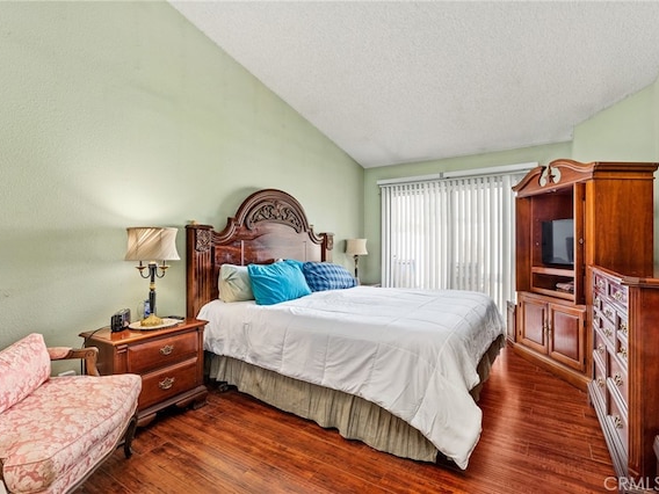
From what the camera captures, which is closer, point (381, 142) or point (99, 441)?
point (99, 441)

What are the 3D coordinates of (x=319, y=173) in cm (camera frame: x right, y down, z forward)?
(-13, -103, 457)

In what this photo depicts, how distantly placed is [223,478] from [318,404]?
70 centimetres

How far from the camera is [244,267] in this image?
3143 mm

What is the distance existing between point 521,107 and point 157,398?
4168 millimetres

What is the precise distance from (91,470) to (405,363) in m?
1.53

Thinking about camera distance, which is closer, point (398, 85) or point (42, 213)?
point (42, 213)

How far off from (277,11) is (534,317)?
3721 mm

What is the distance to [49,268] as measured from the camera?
2.12 m

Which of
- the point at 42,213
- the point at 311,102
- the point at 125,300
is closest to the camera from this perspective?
the point at 42,213

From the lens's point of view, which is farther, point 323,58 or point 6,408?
point 323,58

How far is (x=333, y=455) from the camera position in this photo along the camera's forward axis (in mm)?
1852

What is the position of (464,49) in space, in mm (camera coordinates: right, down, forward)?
(1141, -1668, 2732)

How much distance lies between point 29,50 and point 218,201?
1.60 metres

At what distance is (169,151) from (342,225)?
2793mm

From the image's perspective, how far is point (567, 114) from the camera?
3410mm

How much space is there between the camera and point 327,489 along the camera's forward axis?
5.19 ft

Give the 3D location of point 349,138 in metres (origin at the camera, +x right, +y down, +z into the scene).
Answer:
(0.29, -1.55, 4.67)

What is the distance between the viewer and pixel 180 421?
223cm

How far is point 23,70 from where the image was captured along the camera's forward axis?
1992 mm

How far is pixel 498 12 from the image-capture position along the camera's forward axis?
7.69 ft

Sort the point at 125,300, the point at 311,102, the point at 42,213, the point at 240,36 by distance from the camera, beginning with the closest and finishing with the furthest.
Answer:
the point at 42,213 < the point at 125,300 < the point at 240,36 < the point at 311,102

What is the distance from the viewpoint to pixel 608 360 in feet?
5.88
